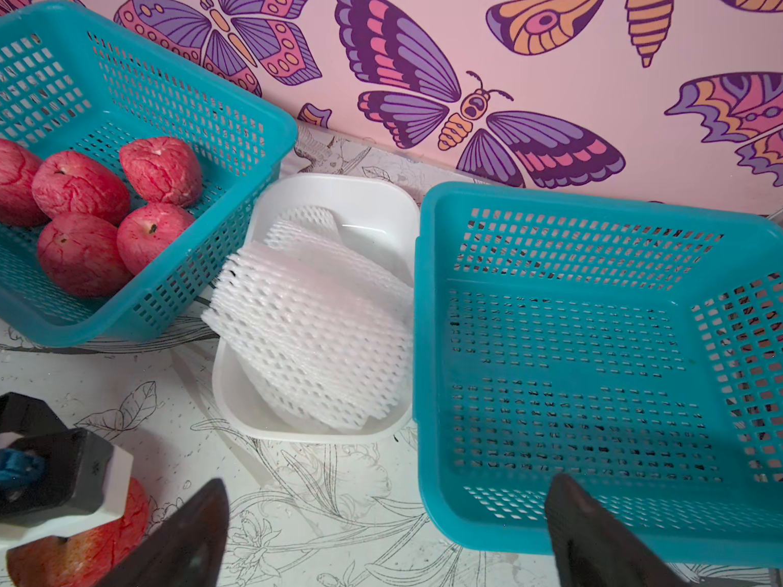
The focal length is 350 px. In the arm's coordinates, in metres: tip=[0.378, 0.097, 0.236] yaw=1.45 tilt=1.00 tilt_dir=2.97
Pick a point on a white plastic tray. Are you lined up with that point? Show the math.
White plastic tray: at (377, 214)
Going straight down, the gripper lands at: (368, 512)
Offset right in the picture ≈ -0.001 m
Offset up in the picture ≈ 0.270 m
Picture right, in the arm's axes = (cos(yaw), sin(yaw)) = (cos(1.45), sin(1.45)) = (0.121, 0.993)
Picture up, in the arm's axes = (-sin(yaw), cos(yaw)) = (-0.993, 0.121)
Move = offset right · picture right + offset up · picture up = -0.001 · (0.121, 0.993) + 0.270 · (-0.993, 0.121) = (-0.268, 0.032) m
New position = tip + move = (0.378, 0.097) + (-0.268, 0.032) = (0.110, 0.129) m
Length of the move = √((-0.268)² + 0.032²) = 0.270 m
Lined up (within 0.02 m)? 0.270 ≥ 0.02, so no
